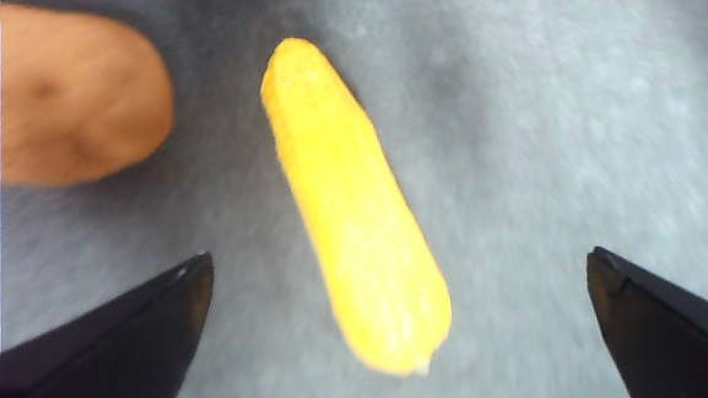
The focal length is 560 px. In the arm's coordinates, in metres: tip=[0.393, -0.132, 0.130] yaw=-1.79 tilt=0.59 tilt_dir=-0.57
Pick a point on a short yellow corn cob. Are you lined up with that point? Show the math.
Short yellow corn cob: at (352, 203)
Going straight down, the gripper lands at: (357, 266)
Error right in the picture ≈ -0.002 m
Error up in the picture ≈ 0.023 m
Picture right, in the arm's axes = (cos(yaw), sin(yaw)) = (cos(-1.79), sin(-1.79)) = (-0.217, -0.976)
Picture up, in the arm's axes = (-sin(yaw), cos(yaw)) = (0.976, -0.217)
Move = error right × picture right + error up × picture up = -0.002 × (-0.217, -0.976) + 0.023 × (0.976, -0.217) = (0.023, -0.003) m
New position = tip + move = (0.393, -0.132) + (0.023, -0.003) = (0.416, -0.135) m
Length of the move = √(0.023² + (-0.003)²) = 0.023 m
Lined up (within 0.02 m)? 0.023 ≥ 0.02, so no
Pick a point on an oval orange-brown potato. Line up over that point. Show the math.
Oval orange-brown potato: at (74, 95)
Going straight down, the gripper lands at: (357, 266)
Error right in the picture ≈ -0.094 m
Error up in the picture ≈ 0.055 m
Picture right, in the arm's axes = (cos(yaw), sin(yaw)) = (cos(-1.79), sin(-1.79)) = (-0.217, -0.976)
Picture up, in the arm's axes = (-sin(yaw), cos(yaw)) = (0.976, -0.217)
Move = error right × picture right + error up × picture up = -0.094 × (-0.217, -0.976) + 0.055 × (0.976, -0.217) = (0.074, 0.080) m
New position = tip + move = (0.393, -0.132) + (0.074, 0.080) = (0.467, -0.052) m
Length of the move = √(0.074² + 0.080²) = 0.109 m
Lined up before moving (within 0.02 m)? 0.109 ≥ 0.02, so no
